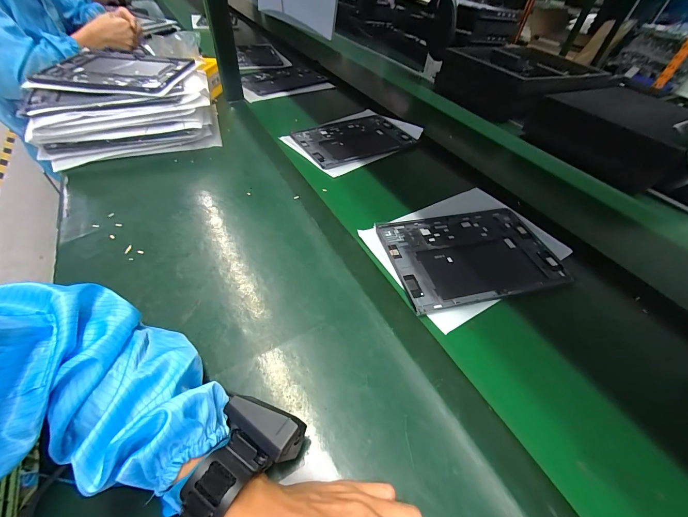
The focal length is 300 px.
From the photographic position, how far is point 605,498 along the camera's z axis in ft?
0.843

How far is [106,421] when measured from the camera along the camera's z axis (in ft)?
0.719

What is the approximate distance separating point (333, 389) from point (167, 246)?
1.037 ft

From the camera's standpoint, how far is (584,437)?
0.291 metres

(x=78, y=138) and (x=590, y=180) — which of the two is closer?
(x=78, y=138)

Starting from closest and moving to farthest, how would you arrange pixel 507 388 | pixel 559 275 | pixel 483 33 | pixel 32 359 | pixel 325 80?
pixel 32 359 → pixel 507 388 → pixel 559 275 → pixel 325 80 → pixel 483 33

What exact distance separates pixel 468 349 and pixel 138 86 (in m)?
0.720

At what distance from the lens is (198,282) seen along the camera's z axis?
1.277 ft

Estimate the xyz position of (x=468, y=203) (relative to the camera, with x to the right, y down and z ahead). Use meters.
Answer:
(0.229, -0.101, 0.544)

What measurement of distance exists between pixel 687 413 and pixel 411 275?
0.338 meters

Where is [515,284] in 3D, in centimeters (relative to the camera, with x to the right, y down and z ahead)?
(24.2, 3.6, 41.7)

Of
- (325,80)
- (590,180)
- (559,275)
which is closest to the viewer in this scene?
(559,275)

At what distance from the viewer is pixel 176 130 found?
1.903 ft

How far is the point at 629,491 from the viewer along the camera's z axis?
262 millimetres

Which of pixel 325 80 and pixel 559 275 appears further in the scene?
pixel 325 80

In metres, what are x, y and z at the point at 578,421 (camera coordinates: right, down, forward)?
(0.239, 0.166, 0.301)

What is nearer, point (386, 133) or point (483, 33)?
point (386, 133)

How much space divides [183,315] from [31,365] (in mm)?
139

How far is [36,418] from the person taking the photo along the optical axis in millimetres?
220

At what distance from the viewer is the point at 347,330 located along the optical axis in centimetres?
35.4

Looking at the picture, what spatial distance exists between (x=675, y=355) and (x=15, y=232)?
8.006 feet

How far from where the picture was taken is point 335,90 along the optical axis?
0.926m

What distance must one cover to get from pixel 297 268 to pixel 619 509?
39.5 centimetres
